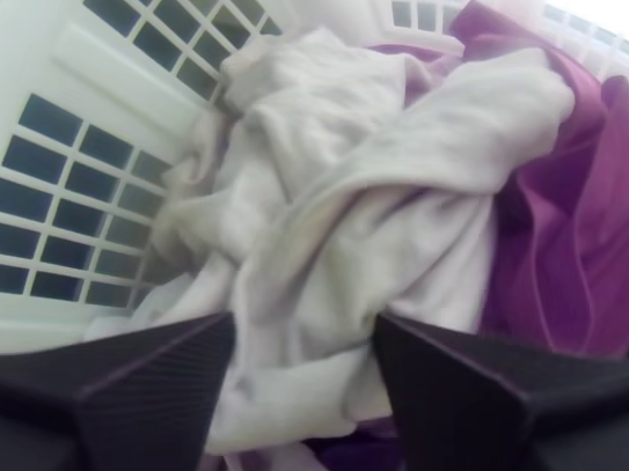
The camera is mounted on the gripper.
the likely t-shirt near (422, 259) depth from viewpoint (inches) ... 4
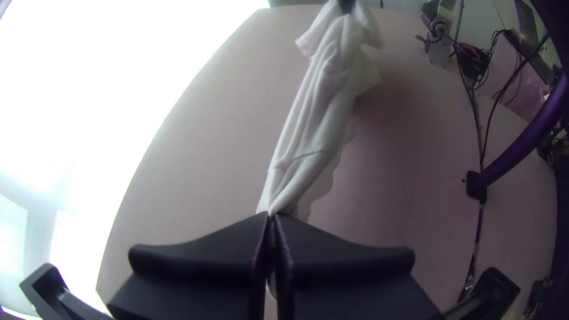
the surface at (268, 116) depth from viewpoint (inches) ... 16
